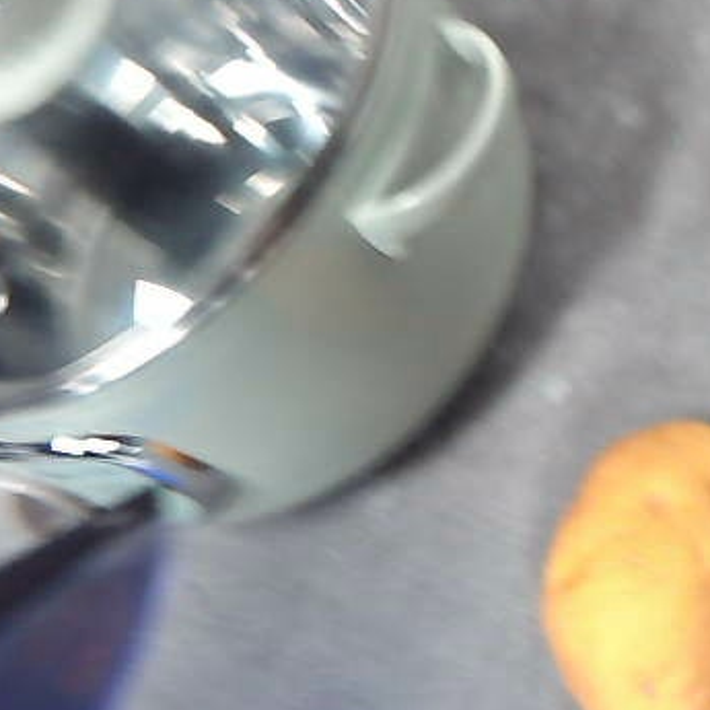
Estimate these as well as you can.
Relative to the lid at pixel (103, 208), does the orange-brown potato at pixel (649, 593) belong to the foreground or the background of the shot?
Answer:
the foreground
Raising the minimum range of a depth filter until one of the lid at pixel (103, 208) or the orange-brown potato at pixel (649, 593) is dropped, which goes first?
Answer:
the orange-brown potato
Tearing strips off a print of this image starting at its top, which of the lid at pixel (103, 208) or the orange-brown potato at pixel (649, 593) is torn away first?
Answer:
the lid
Starting your eye at the lid at pixel (103, 208) in the image and moving it to the orange-brown potato at pixel (649, 593), does your gaze move right or left?
Answer:
right
If someone said the camera shows the lid at pixel (103, 208) on the gripper's left, would you agree or disagree?
Answer:
agree
If pixels are streamed from the bottom row upward, does the orange-brown potato at pixel (649, 593) arrive before the lid at pixel (103, 208)?
Answer:
yes
